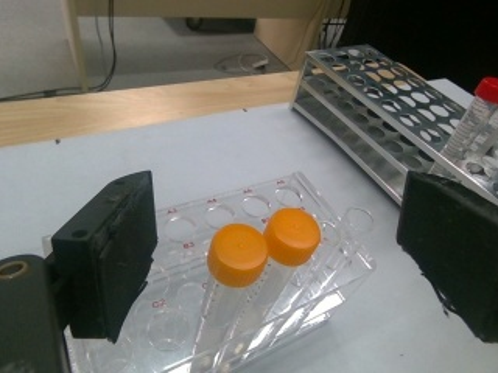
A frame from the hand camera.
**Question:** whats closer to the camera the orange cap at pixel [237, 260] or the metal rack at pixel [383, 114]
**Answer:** orange cap

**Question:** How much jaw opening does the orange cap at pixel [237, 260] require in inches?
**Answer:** 0.8

